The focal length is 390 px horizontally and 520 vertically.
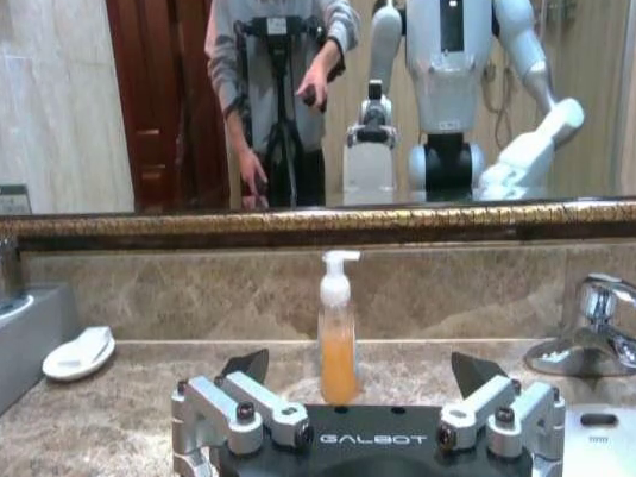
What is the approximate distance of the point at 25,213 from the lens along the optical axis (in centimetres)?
56.7

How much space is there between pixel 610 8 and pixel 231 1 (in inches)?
69.68

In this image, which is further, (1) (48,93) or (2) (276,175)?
(2) (276,175)

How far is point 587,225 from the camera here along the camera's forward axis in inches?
18.14

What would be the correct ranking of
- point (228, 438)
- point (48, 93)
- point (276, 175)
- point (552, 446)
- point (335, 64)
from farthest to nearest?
point (276, 175) → point (335, 64) → point (48, 93) → point (552, 446) → point (228, 438)

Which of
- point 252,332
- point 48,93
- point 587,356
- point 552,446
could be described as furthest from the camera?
point 48,93

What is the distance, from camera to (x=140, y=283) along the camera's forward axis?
556 millimetres

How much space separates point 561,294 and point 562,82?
6.815 feet

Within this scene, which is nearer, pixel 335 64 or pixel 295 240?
pixel 295 240

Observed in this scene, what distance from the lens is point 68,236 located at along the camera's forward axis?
559 millimetres

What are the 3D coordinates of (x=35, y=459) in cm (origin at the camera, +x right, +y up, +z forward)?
(-28.4, -16.7, 40.5)

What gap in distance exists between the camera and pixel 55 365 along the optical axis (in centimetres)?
50.7

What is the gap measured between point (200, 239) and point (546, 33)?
230.8 cm

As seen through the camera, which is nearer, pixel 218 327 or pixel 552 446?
pixel 552 446

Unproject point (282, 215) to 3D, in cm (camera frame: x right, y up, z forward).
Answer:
(-4.5, 2.3, 51.5)

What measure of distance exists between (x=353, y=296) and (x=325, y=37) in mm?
845

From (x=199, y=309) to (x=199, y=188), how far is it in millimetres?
1181

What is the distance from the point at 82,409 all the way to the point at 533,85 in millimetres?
1071

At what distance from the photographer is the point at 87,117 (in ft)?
2.97

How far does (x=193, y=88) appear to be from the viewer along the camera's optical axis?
1.60 meters

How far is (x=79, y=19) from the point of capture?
885mm

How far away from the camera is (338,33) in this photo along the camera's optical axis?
1.10 metres

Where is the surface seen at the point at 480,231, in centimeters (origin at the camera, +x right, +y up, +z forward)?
(21.0, 0.7, 47.7)
